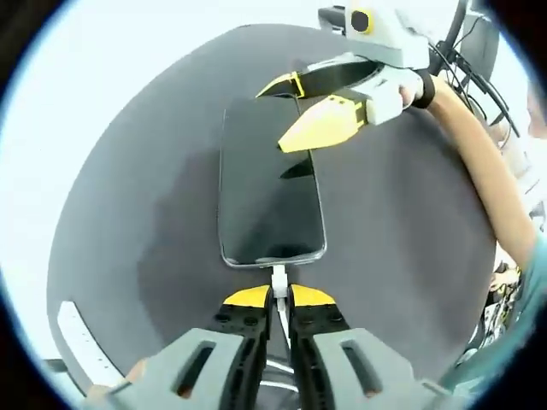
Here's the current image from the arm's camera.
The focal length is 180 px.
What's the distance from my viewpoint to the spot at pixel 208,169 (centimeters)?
15.3 cm, roughly.
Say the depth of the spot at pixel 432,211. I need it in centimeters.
It's about 13.0 cm away.
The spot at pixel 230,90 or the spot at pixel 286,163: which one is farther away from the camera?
The spot at pixel 230,90 is the more distant one.
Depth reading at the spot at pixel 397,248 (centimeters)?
Close to 12.3 cm.
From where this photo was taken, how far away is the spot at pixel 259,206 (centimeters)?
About 13.4 cm from the camera.
